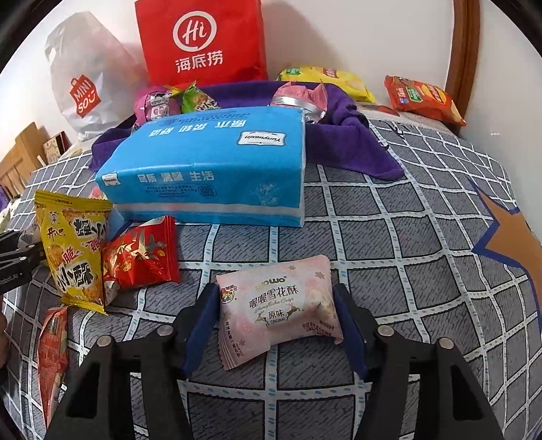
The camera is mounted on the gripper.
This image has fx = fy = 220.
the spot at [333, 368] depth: 0.085 m.
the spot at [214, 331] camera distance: 0.100 m.
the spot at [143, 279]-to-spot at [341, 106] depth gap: 0.097 m.
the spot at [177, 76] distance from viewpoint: 0.330 m.
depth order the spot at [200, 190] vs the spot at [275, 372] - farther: The spot at [200, 190].
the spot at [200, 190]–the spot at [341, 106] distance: 0.184 m.
